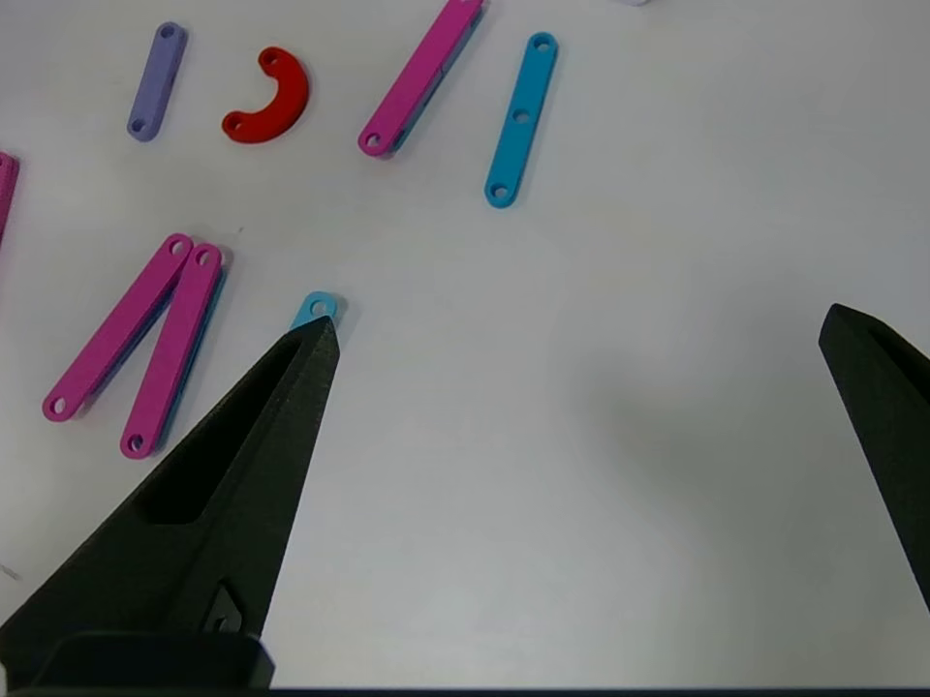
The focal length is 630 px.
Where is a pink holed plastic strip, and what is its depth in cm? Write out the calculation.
Location: (201, 269)
Edges: (134, 458), (211, 245)
Span in pixels = √((211 - 134)² + (458 - 245)²) = 226 px
Real span ≈ 12.9 cm
Distance = focal length · real span / span in pixels = 630 · 12.9 / 226 = 36.0 cm
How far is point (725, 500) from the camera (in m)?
0.311
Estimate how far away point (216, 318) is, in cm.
37.2
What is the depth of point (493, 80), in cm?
39.0
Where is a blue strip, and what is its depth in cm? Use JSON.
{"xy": [511, 156], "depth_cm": 36.6}
